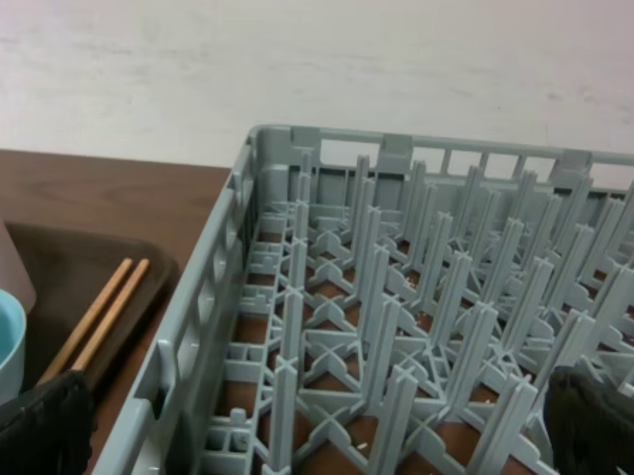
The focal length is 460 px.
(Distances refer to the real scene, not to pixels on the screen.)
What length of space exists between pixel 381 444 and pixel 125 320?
214 millimetres

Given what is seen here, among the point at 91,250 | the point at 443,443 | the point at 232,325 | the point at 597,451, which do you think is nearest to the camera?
the point at 597,451

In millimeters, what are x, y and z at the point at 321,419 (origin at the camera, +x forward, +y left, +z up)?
(269, -3, -107)

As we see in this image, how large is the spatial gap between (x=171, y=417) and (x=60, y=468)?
0.390 ft

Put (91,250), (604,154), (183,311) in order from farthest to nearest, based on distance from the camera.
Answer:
(604,154) → (91,250) → (183,311)

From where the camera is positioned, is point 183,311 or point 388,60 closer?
point 183,311

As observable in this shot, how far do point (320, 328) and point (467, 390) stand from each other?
113mm

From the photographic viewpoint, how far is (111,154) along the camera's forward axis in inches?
23.86

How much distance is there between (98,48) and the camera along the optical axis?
21.18 inches

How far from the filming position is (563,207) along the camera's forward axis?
0.477 meters

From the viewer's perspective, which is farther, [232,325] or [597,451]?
[232,325]

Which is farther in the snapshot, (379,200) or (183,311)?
(379,200)

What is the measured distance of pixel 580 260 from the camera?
36.5 cm

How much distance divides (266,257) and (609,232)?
1.045 ft

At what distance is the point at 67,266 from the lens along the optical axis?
0.397 metres

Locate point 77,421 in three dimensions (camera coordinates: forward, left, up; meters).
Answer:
(0.095, 0.050, -0.039)

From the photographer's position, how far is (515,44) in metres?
0.517

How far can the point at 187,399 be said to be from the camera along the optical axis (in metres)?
0.222

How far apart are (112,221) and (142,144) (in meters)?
0.161

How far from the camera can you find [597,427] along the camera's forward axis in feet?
0.253

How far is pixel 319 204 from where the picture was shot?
19.49 inches

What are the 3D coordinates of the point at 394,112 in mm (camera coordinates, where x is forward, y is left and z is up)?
(561, -94, 152)

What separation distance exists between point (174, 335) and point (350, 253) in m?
0.244
